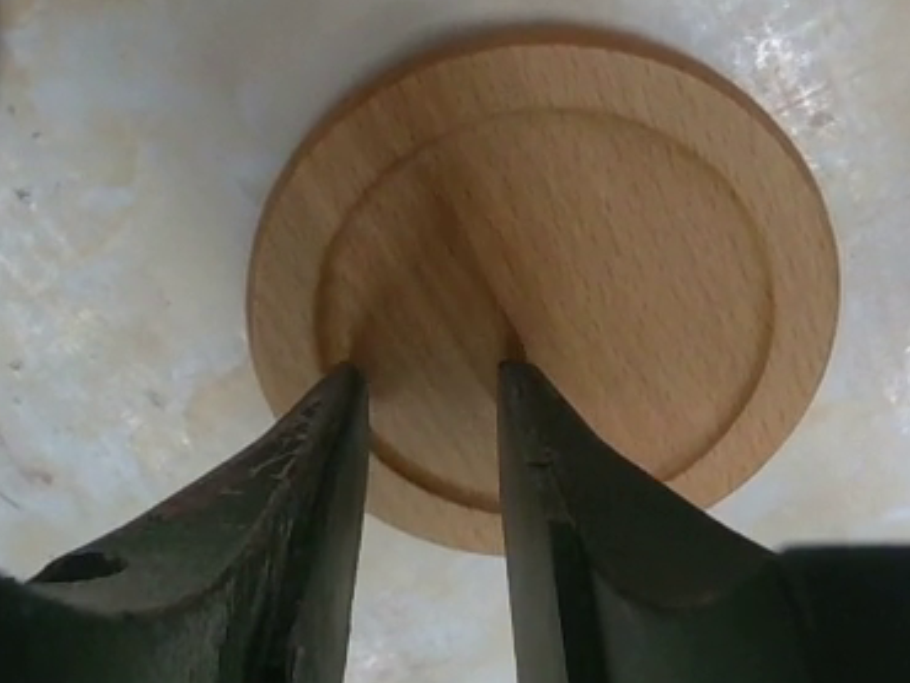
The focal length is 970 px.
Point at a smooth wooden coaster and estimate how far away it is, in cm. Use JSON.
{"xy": [564, 197], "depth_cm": 14.1}
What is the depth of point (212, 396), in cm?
16.0
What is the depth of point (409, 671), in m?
0.185
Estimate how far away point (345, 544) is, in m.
0.122
